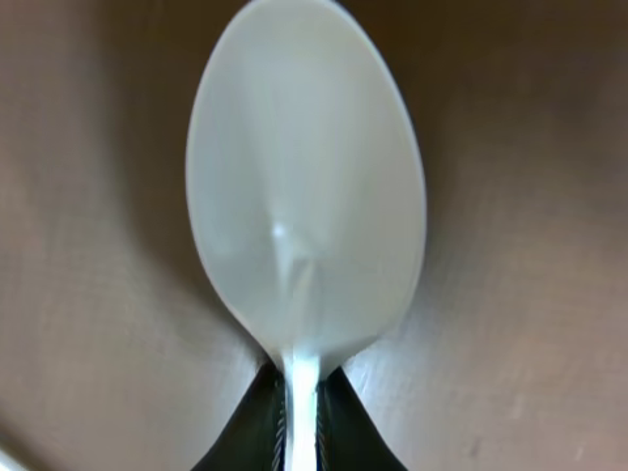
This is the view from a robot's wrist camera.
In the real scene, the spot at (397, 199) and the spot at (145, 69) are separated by 4.6 centimetres, point to point.
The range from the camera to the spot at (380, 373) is 10.0 centimetres.
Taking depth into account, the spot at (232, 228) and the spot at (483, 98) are 4.7 centimetres apart.
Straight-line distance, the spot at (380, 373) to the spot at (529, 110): 6.3 centimetres.
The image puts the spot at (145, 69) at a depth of 6.7 centimetres.
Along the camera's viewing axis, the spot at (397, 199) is 7.2 centimetres out.
